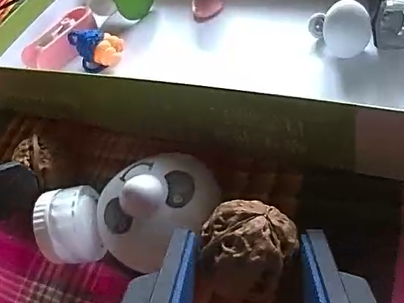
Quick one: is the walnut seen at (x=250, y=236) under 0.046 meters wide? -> yes
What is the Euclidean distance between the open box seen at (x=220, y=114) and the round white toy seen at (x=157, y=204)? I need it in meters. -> About 0.039 meters.
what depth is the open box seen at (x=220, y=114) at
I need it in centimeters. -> The open box seen at (x=220, y=114) sits about 14.7 centimeters away.
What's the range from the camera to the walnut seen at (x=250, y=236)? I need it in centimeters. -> Estimated at 10.9 centimeters.
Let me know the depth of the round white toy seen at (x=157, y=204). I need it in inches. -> That's 5.2 inches.
